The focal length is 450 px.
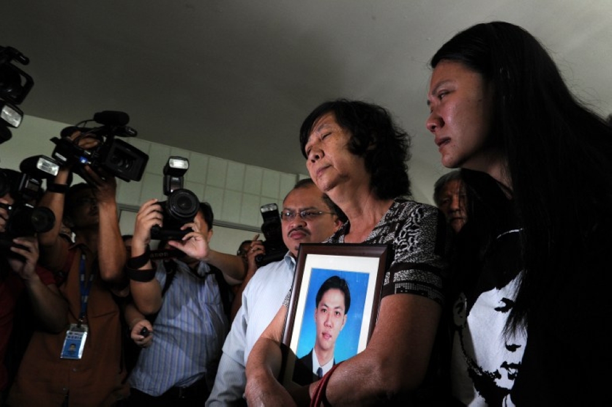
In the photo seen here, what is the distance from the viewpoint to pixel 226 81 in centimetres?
308

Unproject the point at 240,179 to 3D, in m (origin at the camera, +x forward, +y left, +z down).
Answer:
(4.62, 0.67, -0.25)

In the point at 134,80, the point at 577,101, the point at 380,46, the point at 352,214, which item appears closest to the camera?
the point at 577,101

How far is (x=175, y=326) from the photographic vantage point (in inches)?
72.5

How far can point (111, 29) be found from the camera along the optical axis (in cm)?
265

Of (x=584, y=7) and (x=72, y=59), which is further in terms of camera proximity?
(x=72, y=59)

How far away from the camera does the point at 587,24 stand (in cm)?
233

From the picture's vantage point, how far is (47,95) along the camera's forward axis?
3.50 m

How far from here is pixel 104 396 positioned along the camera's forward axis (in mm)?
1664

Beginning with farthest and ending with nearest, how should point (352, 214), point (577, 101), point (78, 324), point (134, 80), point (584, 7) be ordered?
point (134, 80)
point (584, 7)
point (78, 324)
point (352, 214)
point (577, 101)

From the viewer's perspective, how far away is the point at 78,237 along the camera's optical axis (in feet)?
6.78

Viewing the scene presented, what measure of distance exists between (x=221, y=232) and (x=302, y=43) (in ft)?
7.85

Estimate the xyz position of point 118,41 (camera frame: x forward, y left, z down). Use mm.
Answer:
(2760, 1138, -980)

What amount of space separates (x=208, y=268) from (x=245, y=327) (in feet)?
2.08

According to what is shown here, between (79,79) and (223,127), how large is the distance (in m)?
1.10

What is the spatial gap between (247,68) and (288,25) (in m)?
0.51

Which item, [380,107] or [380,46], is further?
[380,46]

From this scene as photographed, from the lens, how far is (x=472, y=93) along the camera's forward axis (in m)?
0.75

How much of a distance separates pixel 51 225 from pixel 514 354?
1.54 metres

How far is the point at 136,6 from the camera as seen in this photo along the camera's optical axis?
2.45 metres

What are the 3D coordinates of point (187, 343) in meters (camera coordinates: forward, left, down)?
(1.82, 0.47, 0.56)

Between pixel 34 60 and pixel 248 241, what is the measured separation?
1.87 meters

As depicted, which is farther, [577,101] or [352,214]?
[352,214]
